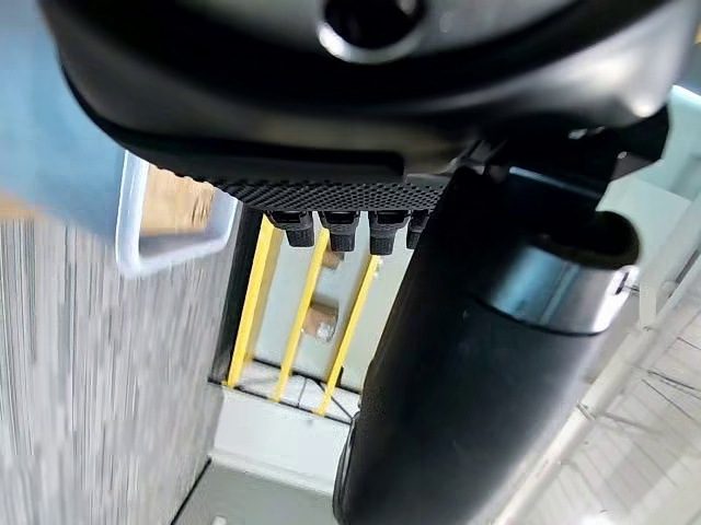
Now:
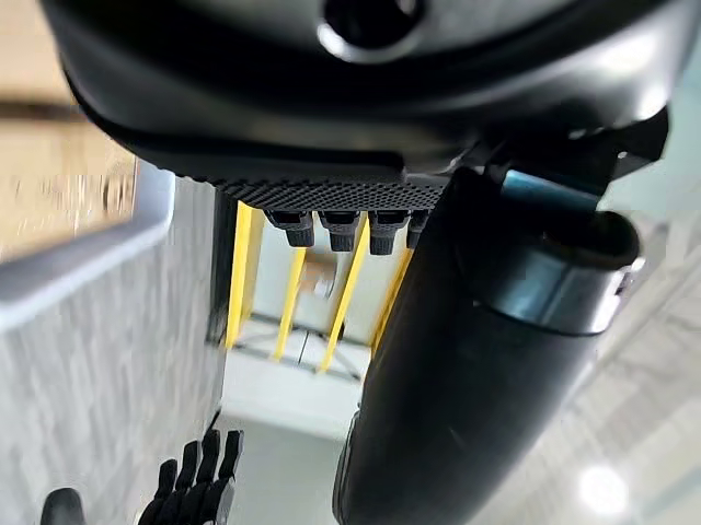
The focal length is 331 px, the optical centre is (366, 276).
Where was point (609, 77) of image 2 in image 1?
on the gripper
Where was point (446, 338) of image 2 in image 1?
on the gripper
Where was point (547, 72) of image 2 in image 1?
on the gripper
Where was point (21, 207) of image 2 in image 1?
[151, 213]
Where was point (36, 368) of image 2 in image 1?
[73, 374]
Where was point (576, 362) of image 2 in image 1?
on the gripper
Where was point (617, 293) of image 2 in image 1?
on the gripper
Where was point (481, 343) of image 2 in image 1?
on the gripper
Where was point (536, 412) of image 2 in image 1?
on the gripper
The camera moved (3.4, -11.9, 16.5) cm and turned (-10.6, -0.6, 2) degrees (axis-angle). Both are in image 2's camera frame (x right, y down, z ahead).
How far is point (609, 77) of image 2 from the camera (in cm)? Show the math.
Same point in image 1: it moves with the camera, so can't triangulate
Depth by eye ≈ 4.1 cm
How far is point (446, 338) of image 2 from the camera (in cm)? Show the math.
Same point in image 1: it moves with the camera, so can't triangulate
Depth by eye ≈ 6.0 cm
